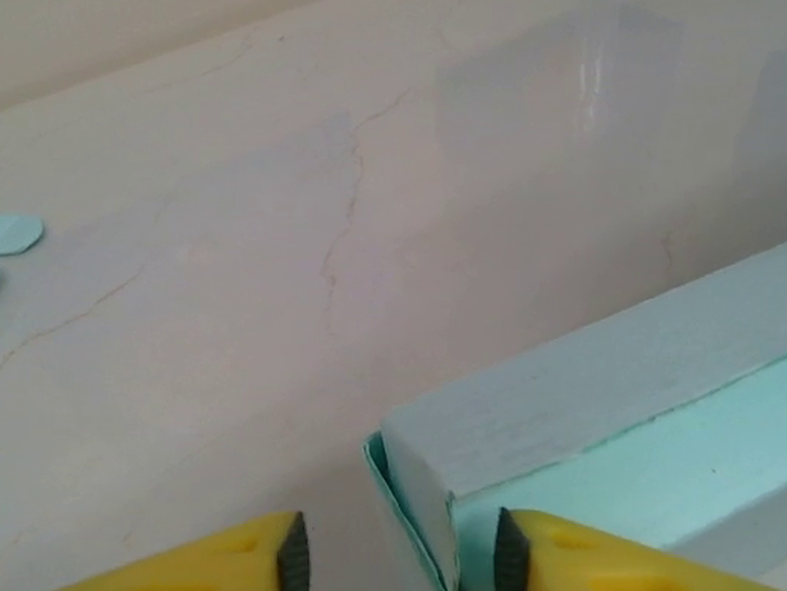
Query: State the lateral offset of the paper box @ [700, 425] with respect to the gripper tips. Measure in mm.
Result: 54 mm to the right
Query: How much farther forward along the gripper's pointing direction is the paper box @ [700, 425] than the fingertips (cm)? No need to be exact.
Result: 2 cm
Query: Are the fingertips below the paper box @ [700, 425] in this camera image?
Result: yes
